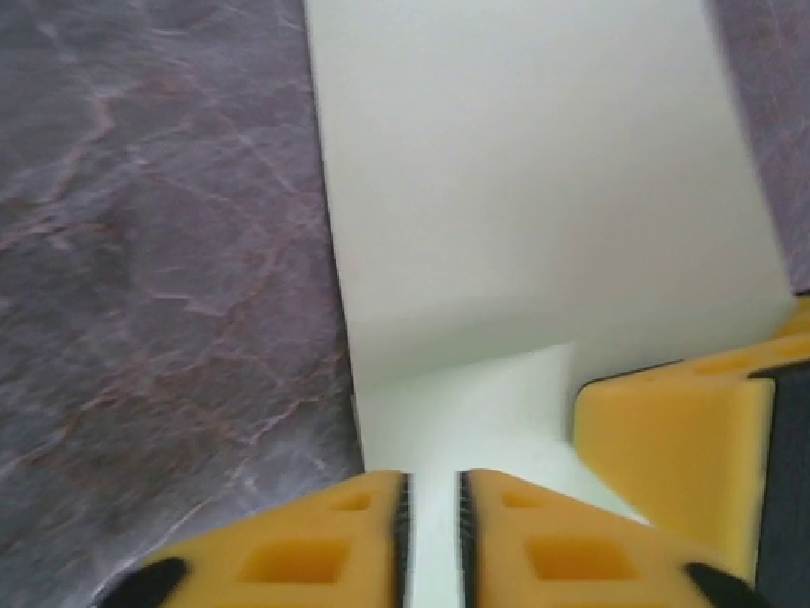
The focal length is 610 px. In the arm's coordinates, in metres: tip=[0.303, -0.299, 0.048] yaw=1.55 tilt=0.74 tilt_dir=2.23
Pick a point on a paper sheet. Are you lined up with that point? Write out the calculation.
Paper sheet: pixel (551, 224)
Spot straight below the gripper: (334, 442)
Error right in the picture ≈ 0.061 m
Error up in the picture ≈ 0.046 m
Picture right, in the arm's axes = (cos(yaw), sin(yaw)) = (cos(1.55), sin(1.55)) = (0.021, 1.000)
Picture up, in the arm's axes = (-sin(yaw), cos(yaw)) = (-1.000, 0.021)
Move = error right · picture right + error up · picture up = 0.061 · (0.021, 1.000) + 0.046 · (-1.000, 0.021) = (-0.045, 0.062) m
Target = tip + move = (0.303, -0.299) + (-0.045, 0.062) = (0.258, -0.237) m
Length of the move = √((-0.045)² + 0.062²) = 0.077 m
Lined up (within 0.02 m)? 0.077 ≥ 0.02, so no
